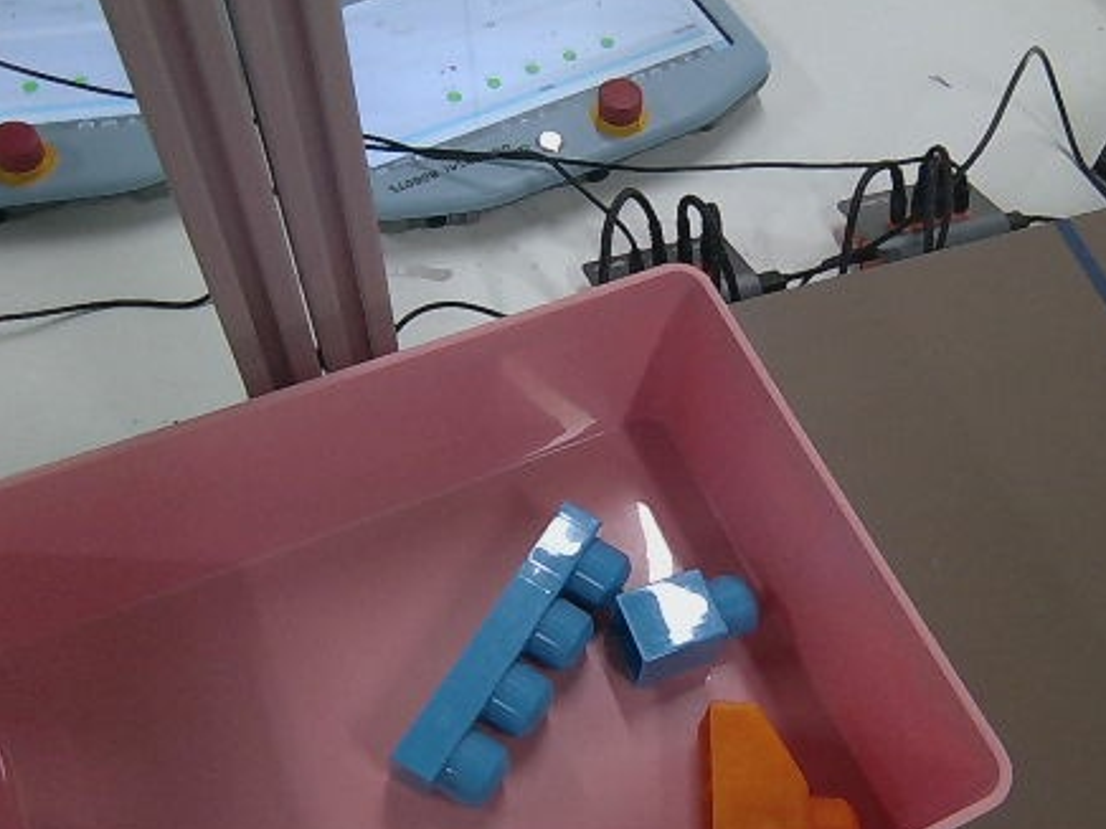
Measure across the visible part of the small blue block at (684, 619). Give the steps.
Actual size: about 4.0 cm
Edge pixels: (670, 579), (701, 668)
Size in the image = sqrt((701 - 670)^2 + (668 - 579)^2) = 94 px
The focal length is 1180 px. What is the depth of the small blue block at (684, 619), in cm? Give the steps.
Distance = focal length * actual size / size in the image = 1180 * 4.0 / 94 = 50.2 cm
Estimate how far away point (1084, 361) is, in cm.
61.0
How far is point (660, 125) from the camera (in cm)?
75.7
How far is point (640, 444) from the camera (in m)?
0.550
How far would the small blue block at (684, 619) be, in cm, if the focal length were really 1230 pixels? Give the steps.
Distance = focal length * actual size / size in the image = 1230 * 4.0 / 94 = 52.3 cm
